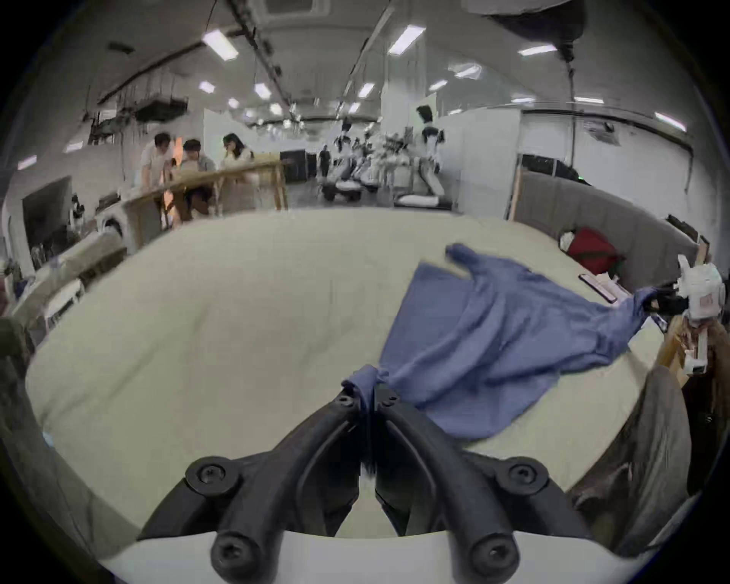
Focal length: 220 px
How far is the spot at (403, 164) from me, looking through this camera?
11 ft, roughly.

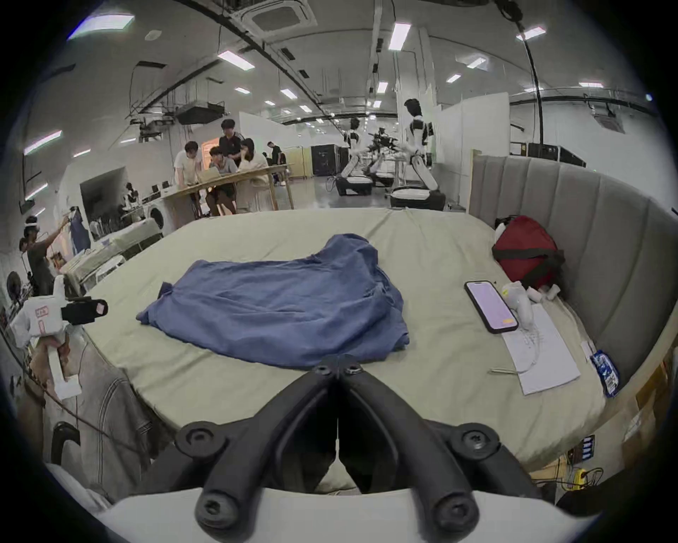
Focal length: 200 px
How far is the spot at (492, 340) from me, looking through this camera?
1 ft, roughly.

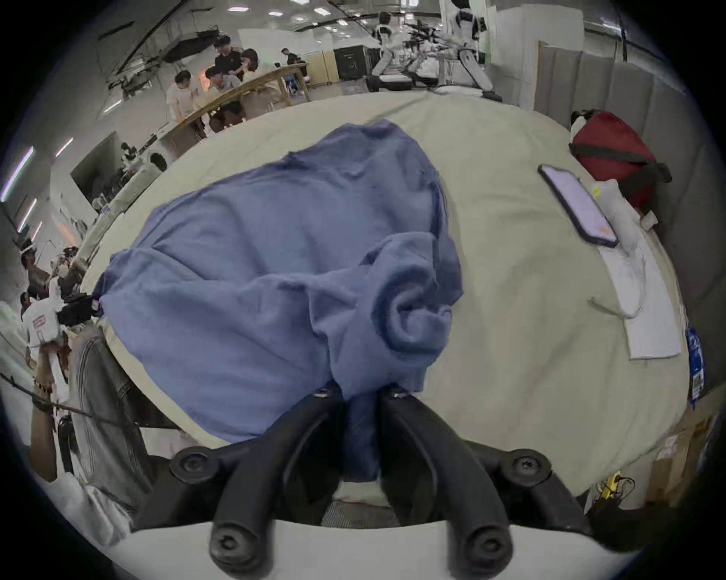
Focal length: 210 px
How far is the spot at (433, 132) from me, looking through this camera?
1 ft, roughly.

